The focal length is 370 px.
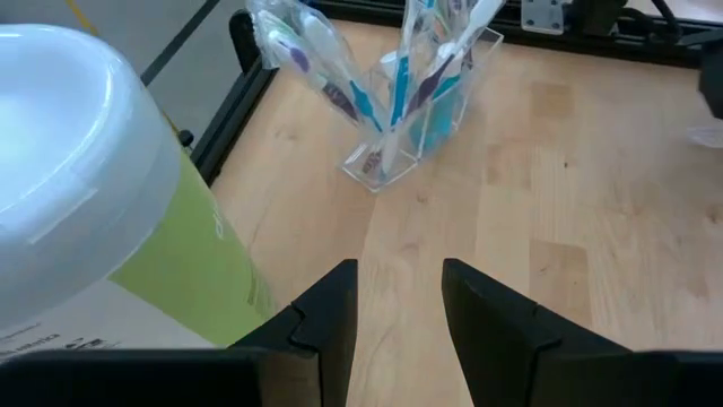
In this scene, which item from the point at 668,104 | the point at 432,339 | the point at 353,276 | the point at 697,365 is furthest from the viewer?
the point at 668,104

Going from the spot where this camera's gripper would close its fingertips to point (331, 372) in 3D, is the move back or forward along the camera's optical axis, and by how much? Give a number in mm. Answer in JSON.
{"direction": "back", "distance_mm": 42}

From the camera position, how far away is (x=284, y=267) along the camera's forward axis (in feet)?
1.000

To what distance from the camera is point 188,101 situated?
161.1 centimetres

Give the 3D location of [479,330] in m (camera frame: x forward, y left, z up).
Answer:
(0.079, -0.025, -0.027)

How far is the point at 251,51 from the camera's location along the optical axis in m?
0.461

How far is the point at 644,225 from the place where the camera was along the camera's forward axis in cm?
32.3

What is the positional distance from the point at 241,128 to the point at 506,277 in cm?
29.4

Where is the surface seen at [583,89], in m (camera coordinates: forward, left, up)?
(0.418, -0.253, 0.135)

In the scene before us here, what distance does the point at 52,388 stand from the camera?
0.121ft

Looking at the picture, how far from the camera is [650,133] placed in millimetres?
382

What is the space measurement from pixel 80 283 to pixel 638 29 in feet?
1.935

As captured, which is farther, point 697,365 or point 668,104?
point 668,104

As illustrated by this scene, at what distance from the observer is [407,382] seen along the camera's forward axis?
0.258m

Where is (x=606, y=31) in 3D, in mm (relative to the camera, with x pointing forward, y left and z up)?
(437, -292, 213)

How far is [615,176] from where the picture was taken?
0.353 meters

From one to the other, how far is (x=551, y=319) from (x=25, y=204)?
0.404ft

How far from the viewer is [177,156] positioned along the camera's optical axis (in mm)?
137

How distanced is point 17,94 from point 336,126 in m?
0.296

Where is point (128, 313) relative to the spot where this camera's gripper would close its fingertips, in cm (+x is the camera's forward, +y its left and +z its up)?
(2.4, 9.7, -2.0)

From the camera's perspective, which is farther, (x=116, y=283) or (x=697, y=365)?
(x=116, y=283)

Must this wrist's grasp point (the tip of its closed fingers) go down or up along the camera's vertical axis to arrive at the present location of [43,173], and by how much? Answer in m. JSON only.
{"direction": "up", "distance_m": 0.028}

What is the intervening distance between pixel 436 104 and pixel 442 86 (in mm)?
20

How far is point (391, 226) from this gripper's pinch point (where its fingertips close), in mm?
216

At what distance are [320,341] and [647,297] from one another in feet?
1.082

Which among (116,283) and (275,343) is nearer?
(275,343)

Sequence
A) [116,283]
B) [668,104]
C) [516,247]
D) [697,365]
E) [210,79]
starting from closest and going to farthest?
[697,365], [116,283], [516,247], [668,104], [210,79]
